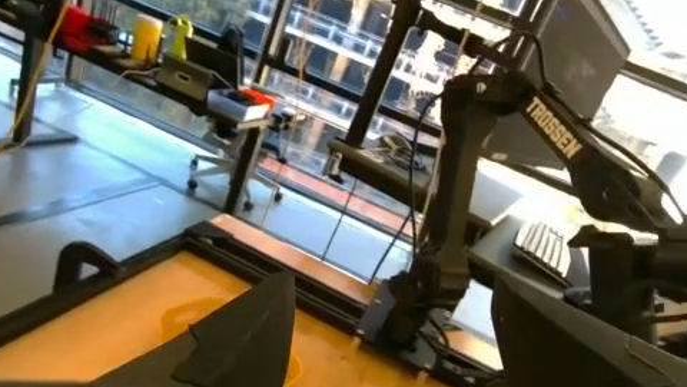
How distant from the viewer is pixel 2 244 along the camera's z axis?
190.8cm

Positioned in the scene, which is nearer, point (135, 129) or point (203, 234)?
point (203, 234)

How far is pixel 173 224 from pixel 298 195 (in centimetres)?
109.4

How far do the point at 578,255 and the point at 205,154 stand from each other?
9.336ft

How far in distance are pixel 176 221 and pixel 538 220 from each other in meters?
1.950

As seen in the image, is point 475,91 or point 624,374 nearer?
point 624,374

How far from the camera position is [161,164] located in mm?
3215

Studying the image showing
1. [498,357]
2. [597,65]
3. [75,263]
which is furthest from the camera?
[597,65]

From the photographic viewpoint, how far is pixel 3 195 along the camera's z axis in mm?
2222

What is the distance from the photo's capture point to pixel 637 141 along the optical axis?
9.844 ft

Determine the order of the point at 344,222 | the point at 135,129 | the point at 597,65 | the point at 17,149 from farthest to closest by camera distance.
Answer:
the point at 135,129 → the point at 344,222 → the point at 17,149 → the point at 597,65

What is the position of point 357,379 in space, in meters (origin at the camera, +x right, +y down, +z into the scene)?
(0.018, 0.245, 0.599)

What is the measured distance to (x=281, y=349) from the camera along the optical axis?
9.2 centimetres

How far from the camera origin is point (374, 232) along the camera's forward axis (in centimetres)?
331.7

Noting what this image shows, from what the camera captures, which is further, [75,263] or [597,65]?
[597,65]

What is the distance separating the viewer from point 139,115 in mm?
3719

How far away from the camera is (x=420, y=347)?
670mm

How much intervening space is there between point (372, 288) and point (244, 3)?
3.180 m

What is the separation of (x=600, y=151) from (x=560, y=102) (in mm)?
92

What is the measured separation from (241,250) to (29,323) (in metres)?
0.326

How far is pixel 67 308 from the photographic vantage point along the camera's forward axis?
1.722ft

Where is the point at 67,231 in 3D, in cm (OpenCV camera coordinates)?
(-126.9, 17.7, 214.0)

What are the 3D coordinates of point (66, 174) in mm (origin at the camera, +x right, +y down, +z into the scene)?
(-1558, -106, 2628)
